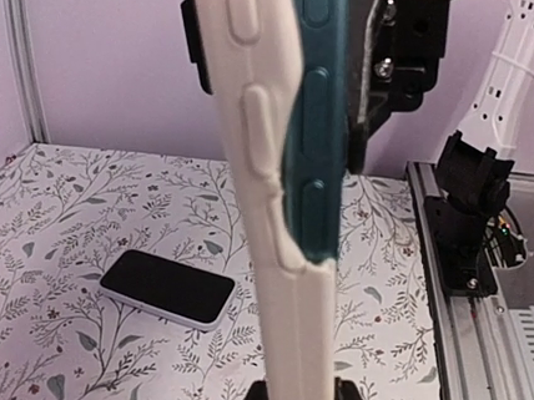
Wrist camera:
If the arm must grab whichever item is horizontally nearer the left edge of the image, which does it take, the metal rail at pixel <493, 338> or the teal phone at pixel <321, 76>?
the teal phone

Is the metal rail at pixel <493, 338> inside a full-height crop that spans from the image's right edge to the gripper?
yes

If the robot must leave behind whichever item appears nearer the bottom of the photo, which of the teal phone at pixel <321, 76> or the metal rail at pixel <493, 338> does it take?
the teal phone

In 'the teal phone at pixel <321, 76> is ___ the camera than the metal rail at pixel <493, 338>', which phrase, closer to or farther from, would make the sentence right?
closer to

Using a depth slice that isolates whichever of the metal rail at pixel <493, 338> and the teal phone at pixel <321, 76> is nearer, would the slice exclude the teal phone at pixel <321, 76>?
no

